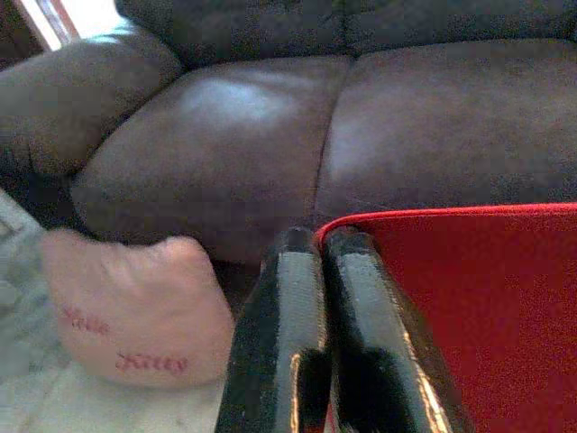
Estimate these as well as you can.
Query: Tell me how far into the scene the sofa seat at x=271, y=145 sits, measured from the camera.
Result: 61.0 centimetres.
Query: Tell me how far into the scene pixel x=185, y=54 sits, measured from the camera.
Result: 93.4 centimetres.
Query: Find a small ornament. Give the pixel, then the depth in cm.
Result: Not in the image.
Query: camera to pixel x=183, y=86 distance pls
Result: 85.8 centimetres.
